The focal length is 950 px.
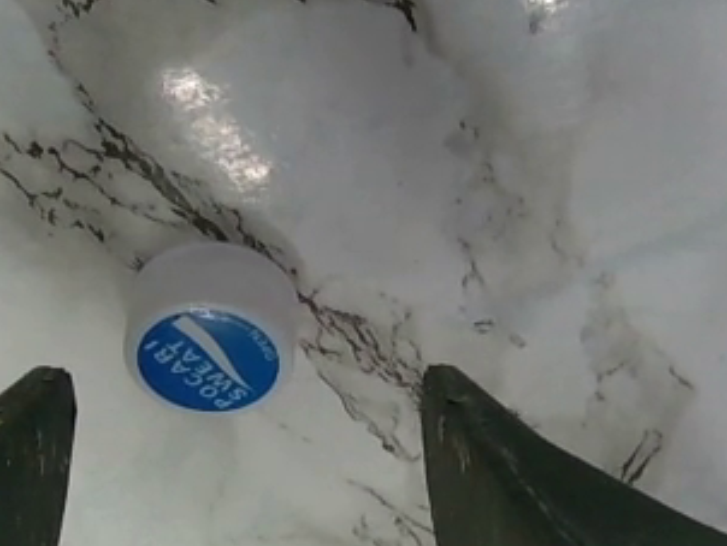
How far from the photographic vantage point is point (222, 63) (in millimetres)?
142

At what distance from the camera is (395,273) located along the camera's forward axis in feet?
0.556

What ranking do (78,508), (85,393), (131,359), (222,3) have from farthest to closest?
(78,508) → (85,393) → (131,359) → (222,3)

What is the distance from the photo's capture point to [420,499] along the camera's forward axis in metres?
0.211

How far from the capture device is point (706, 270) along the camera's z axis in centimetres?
17.2

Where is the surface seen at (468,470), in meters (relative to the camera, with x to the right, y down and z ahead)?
(0.012, 0.023, 0.110)

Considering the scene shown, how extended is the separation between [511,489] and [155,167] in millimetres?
85

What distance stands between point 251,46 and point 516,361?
8.2 centimetres

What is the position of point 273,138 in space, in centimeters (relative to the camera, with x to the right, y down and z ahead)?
(-1.5, -2.2, 15.1)

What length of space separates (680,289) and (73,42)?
0.113m

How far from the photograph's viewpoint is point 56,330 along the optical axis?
0.574 ft

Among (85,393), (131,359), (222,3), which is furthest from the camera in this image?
(85,393)

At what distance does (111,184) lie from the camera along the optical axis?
0.155 metres

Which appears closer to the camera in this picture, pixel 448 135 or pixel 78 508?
pixel 448 135

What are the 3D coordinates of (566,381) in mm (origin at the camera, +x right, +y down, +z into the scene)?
(39, 21, 189)

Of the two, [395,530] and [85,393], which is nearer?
[85,393]

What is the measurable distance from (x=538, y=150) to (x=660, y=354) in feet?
0.179

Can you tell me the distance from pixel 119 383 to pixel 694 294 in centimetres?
11.0

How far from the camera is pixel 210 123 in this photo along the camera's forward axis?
14.9 cm

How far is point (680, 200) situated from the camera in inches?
6.39

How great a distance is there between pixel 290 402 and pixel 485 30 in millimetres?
85

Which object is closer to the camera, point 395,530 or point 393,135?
point 393,135

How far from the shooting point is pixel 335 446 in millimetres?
198
